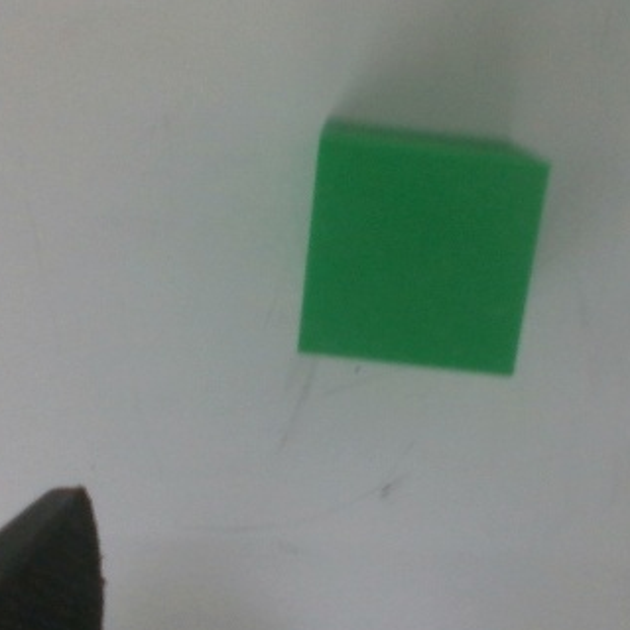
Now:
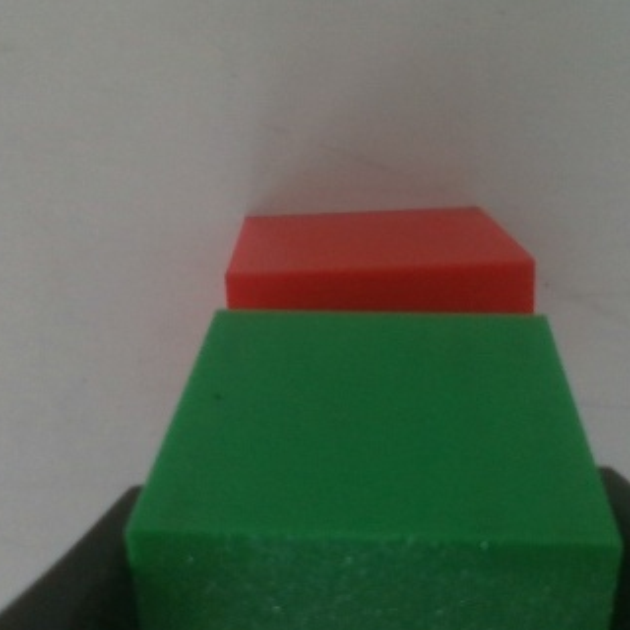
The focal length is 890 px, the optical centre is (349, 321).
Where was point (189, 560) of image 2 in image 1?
moved
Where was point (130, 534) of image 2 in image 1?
on the gripper
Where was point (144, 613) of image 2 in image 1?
on the gripper
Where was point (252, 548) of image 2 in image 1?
moved
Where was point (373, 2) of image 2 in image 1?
out of view
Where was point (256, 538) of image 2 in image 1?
moved
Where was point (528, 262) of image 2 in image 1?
moved
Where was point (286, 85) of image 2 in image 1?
out of view
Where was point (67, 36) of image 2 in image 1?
out of view
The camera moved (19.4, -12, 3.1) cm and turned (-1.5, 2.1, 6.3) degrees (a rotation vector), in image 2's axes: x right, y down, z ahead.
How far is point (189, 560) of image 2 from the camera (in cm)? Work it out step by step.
Match in image 1: it moved, so can't triangulate
Depth ≈ 9.0 cm
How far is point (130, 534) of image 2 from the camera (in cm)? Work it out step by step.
Match in image 1: it moves with the camera, so can't triangulate
Depth ≈ 9.1 cm
